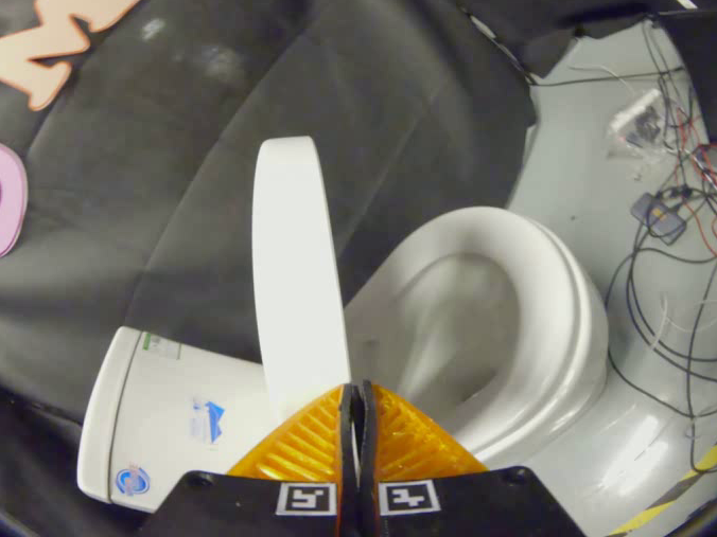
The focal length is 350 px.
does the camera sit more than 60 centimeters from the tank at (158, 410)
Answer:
no
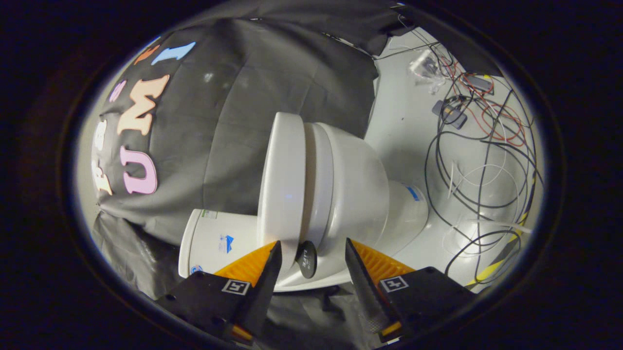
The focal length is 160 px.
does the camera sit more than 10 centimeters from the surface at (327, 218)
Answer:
yes
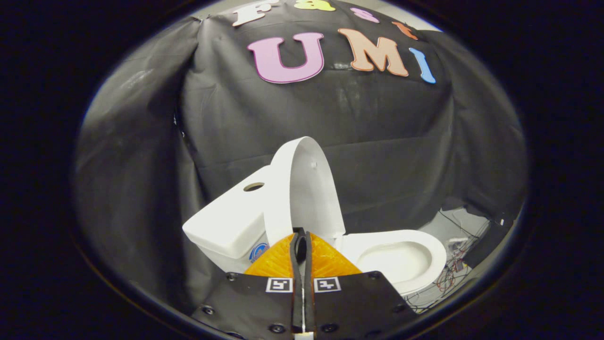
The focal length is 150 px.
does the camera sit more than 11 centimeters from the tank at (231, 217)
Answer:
yes
